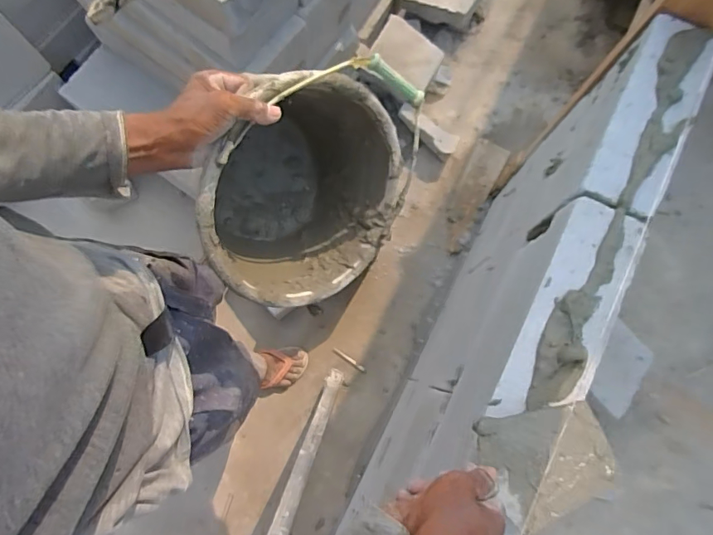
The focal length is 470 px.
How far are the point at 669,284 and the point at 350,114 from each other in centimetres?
132.7

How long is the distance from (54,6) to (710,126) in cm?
203.3

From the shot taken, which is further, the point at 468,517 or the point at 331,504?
the point at 331,504

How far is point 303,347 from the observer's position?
1413 mm

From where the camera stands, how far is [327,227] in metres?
0.718

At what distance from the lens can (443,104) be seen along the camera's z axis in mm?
1569

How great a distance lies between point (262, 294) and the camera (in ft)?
1.940

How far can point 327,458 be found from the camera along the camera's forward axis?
1.399 meters

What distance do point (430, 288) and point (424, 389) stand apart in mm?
346

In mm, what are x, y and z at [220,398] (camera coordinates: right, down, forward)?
(-191, 183, 654)

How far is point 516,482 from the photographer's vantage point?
1.608ft

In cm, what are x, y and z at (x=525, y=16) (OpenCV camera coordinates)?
(58.3, -86.9, 164.7)

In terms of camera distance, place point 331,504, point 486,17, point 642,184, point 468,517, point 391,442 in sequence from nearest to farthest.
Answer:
point 468,517
point 642,184
point 391,442
point 331,504
point 486,17

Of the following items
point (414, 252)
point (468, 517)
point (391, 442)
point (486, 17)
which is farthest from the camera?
point (486, 17)

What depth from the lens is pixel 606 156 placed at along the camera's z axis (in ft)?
2.083

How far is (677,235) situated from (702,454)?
649 millimetres

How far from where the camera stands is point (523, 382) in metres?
0.574

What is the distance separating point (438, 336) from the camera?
128.1 cm

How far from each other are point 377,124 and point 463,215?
36.90 inches

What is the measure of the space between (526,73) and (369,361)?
109.5 centimetres

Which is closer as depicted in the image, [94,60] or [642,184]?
[642,184]

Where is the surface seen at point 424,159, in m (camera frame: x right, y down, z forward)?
(0.214, -0.343, 1.509)

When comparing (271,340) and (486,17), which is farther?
(486,17)
